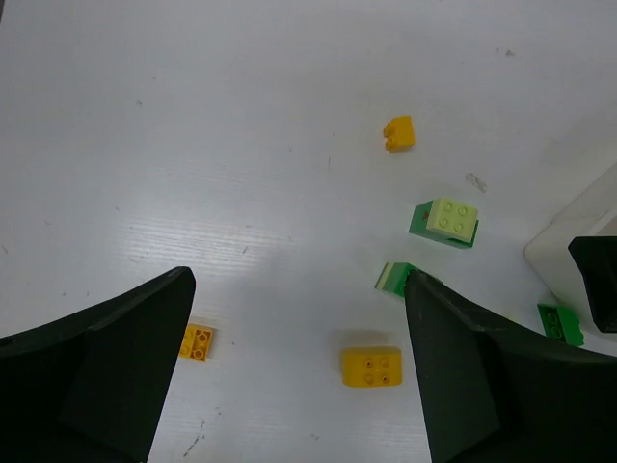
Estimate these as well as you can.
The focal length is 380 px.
**Question:** depth from camera for the spot at pixel <349, 144>
In centimeters, please. Just the number.
**Answer:** 42.8

**Question:** Distance of the spot at pixel <494, 265> from the lens (centimeters)? Just the number.
**Answer:** 43.6

**Question:** in the picture how much farther away the spot at pixel <271, 179> is than the spot at pixel <465, 332>
In centimeters, please. Just the number.
**Answer:** 32.9

